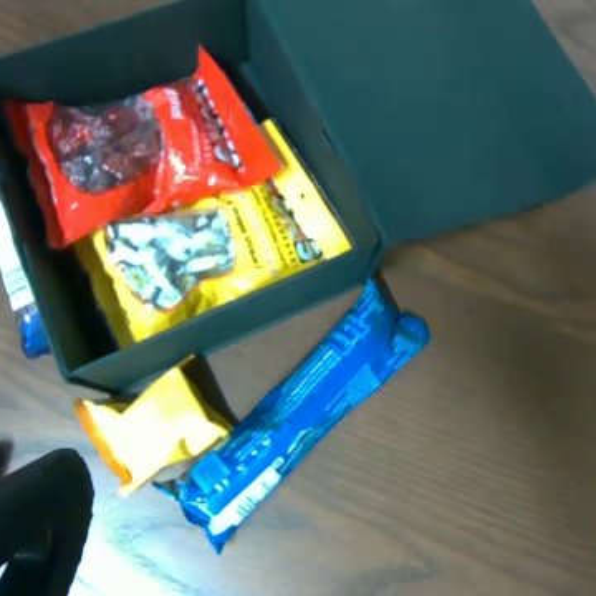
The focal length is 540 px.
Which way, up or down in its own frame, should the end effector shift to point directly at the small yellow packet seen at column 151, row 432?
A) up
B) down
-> B)
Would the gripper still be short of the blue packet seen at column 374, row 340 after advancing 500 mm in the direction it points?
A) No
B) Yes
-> A)
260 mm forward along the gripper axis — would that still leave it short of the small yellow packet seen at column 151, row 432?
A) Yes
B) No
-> B)
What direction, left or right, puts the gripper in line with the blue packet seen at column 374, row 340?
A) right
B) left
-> A)
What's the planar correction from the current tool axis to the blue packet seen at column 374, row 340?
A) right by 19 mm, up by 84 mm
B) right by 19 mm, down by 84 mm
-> B)
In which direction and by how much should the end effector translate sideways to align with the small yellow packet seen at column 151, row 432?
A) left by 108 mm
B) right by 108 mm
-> A)
